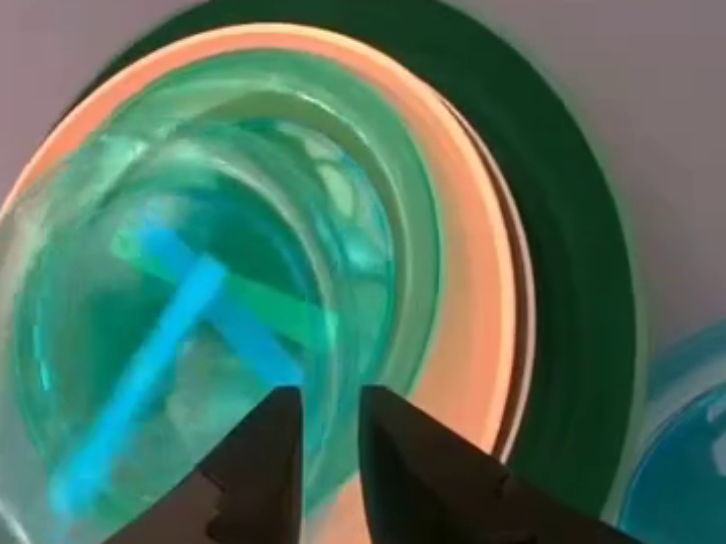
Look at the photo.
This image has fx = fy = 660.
> Which object has the greater depth, the point at (302, 532) or the point at (209, 144)?
The point at (209, 144).
> Which is farther from the spot the photo was taken from, the point at (180, 69) or the point at (363, 104)?
The point at (180, 69).
> What distance separates the point at (494, 451) from the camera? A rough figure will do.
16 cm.
> Tell me the distance from the viewpoint to the point at (17, 377). A rough figure will do.
22 cm.
> Estimate the distance from the camera to the point at (282, 124). A rough figure will do.
20 cm.
